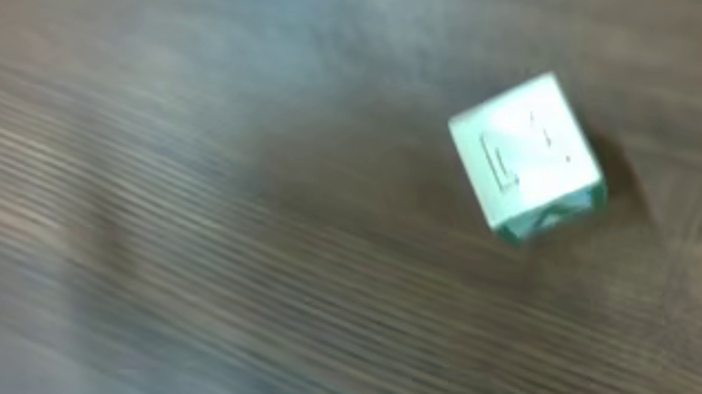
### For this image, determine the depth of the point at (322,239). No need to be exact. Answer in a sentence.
The z-distance from the camera to the point at (322,239) is 0.22 m.

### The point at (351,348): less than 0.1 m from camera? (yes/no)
no

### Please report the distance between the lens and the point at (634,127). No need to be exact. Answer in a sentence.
The distance from the camera to the point at (634,127) is 0.19 m.

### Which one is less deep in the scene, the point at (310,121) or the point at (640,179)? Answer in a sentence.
The nearer to the camera, of the point at (310,121) and the point at (640,179), is the point at (640,179).

